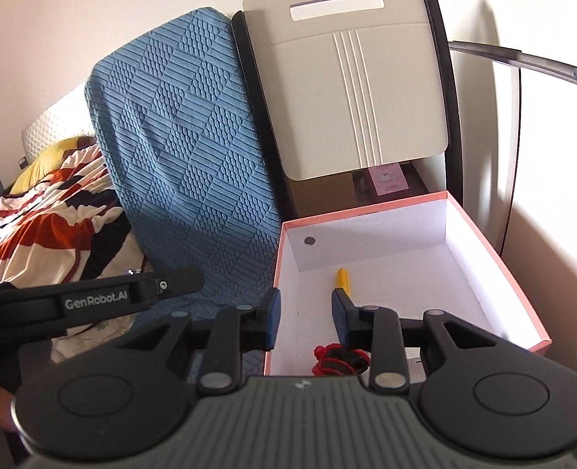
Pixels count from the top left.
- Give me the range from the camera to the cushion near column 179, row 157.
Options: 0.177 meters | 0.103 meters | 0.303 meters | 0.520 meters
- 0.520 meters
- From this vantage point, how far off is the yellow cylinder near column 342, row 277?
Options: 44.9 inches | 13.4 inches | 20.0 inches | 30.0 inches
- 20.0 inches
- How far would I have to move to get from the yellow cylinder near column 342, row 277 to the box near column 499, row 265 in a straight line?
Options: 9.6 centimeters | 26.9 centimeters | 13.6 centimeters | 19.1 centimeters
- 26.9 centimeters
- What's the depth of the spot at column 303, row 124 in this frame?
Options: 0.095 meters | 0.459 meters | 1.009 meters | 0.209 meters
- 0.459 meters
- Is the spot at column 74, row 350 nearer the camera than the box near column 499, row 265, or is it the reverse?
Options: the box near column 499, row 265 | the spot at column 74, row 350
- the box near column 499, row 265
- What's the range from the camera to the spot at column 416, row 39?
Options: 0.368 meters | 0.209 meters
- 0.368 meters
